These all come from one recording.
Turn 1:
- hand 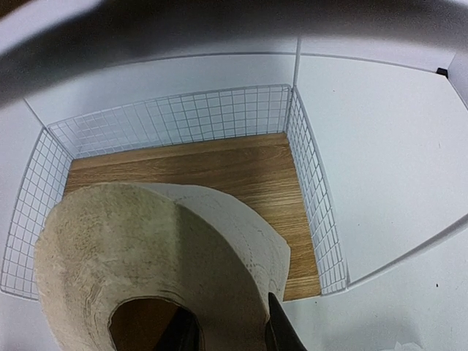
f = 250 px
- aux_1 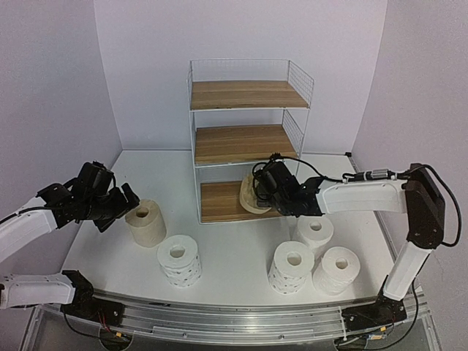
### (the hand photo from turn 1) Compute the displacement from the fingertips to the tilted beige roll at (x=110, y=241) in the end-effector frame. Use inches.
left 1.6 inches / up 1.3 inches / back 0.0 inches

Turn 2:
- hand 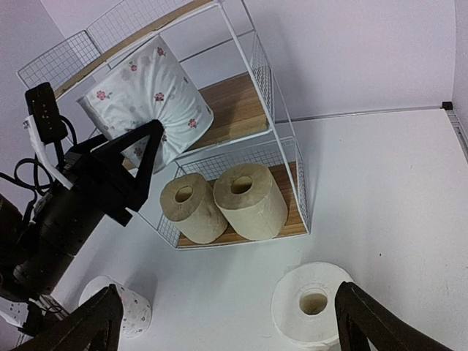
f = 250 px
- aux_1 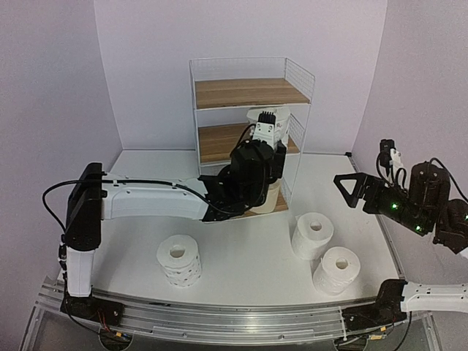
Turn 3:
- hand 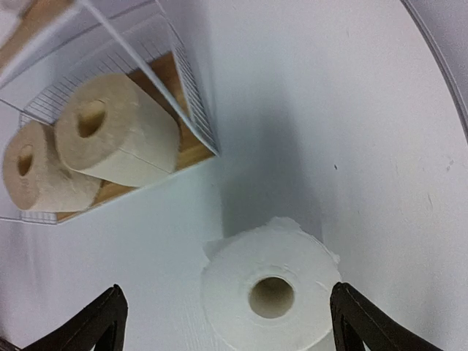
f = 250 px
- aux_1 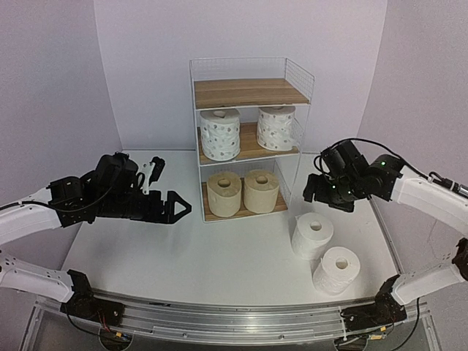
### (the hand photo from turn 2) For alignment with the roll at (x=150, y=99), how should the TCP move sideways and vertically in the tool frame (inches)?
left 2.8 inches / up 2.1 inches

